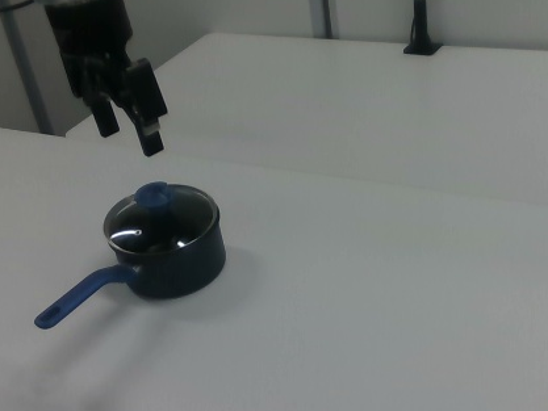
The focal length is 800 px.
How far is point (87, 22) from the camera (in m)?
0.765
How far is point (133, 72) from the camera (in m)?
0.772
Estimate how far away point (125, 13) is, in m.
0.795
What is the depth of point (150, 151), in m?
0.833
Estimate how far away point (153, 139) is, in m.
0.822
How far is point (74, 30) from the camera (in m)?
0.768
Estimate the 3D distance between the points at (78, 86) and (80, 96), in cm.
1.3
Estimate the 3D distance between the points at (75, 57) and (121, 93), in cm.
5.9
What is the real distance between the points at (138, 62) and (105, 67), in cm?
4.5
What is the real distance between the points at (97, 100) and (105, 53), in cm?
10.8
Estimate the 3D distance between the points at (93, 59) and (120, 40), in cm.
4.3
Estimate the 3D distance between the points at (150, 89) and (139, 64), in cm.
2.6
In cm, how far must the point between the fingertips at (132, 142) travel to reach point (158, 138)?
5.8
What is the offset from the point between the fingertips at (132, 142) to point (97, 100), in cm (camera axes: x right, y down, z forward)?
-4.0, -4.7, 0.8
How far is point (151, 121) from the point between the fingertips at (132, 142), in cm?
6.8
